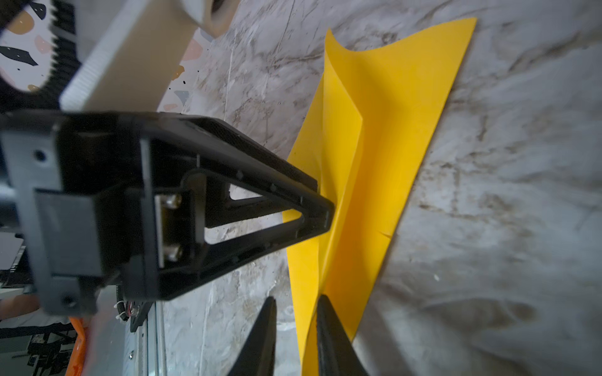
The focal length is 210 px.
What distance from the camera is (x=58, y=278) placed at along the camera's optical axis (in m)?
0.066

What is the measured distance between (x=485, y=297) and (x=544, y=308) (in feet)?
0.045

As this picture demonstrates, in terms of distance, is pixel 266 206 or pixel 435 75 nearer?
pixel 435 75

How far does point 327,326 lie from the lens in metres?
0.074

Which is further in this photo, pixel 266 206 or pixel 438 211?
pixel 266 206

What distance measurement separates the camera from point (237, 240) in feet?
0.320

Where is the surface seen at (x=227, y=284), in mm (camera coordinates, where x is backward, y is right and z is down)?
(-186, -62, 81)

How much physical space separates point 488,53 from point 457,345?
0.371 ft

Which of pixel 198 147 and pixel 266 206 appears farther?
pixel 266 206

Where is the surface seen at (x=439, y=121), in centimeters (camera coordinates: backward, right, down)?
(-10.0, 6.7, -2.9)

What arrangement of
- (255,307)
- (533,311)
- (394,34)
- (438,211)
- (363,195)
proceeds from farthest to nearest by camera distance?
1. (255,307)
2. (394,34)
3. (363,195)
4. (438,211)
5. (533,311)

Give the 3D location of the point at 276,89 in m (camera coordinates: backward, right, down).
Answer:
(-0.217, -0.022, -0.093)

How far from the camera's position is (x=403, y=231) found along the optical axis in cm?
9.8

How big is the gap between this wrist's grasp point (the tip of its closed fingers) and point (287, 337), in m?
0.049

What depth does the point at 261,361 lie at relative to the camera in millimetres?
61

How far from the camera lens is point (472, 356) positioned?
0.237 feet

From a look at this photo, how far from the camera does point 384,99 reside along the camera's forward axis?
0.117 m

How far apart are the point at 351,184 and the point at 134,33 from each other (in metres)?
0.104

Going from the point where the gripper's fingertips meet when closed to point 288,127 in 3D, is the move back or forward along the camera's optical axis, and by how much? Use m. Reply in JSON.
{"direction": "forward", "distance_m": 0.090}

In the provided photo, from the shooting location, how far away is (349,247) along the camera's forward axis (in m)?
0.109

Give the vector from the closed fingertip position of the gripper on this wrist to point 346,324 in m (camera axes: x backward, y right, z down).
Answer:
(-0.008, 0.025, 0.012)

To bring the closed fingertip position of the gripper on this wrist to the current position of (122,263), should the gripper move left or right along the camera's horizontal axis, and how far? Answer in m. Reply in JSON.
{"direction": "left", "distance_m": 0.061}

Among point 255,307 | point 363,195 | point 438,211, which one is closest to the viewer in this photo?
point 438,211

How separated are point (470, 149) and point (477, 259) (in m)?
0.042

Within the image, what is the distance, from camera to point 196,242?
87 mm

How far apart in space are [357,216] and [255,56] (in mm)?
258

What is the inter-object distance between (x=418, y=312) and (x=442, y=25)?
0.427 ft
